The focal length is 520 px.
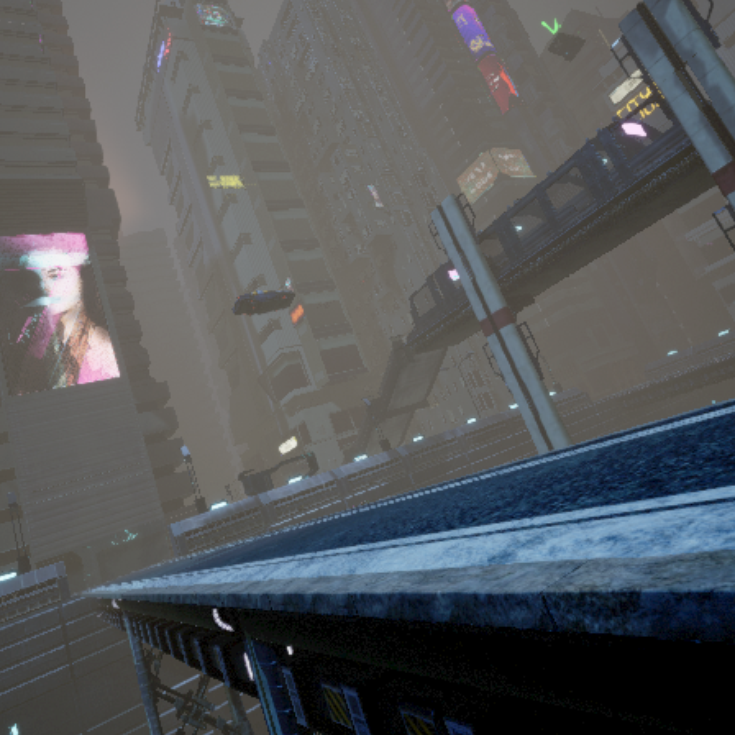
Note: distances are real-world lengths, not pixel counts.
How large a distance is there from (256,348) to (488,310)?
40214mm

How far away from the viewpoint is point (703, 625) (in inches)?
52.2

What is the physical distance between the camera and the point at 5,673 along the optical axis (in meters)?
24.5

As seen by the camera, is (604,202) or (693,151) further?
(604,202)

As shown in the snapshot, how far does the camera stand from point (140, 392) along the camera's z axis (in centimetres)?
4599

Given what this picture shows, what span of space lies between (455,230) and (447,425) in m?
43.5

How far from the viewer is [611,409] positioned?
55.3m

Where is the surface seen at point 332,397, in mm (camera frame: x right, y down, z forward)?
(-4395, 3527, 62430)

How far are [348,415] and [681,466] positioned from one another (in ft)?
197

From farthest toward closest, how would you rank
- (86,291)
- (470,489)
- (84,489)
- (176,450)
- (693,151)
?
1. (86,291)
2. (176,450)
3. (84,489)
4. (693,151)
5. (470,489)

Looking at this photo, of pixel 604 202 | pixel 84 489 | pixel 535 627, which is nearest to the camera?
pixel 535 627

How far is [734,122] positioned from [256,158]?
56510mm

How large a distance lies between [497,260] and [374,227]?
34.6m

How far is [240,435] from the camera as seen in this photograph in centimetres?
7681

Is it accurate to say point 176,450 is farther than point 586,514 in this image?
Yes

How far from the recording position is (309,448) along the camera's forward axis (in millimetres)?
59992

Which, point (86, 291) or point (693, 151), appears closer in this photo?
point (693, 151)

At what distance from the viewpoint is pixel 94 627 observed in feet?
88.6

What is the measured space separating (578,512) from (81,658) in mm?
31710

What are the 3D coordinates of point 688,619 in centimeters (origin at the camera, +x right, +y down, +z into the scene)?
(76, 60, 135)

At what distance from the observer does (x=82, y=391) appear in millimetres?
40820

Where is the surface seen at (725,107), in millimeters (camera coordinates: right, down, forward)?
(13855, -10175, 21447)

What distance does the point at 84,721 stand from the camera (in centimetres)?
2567
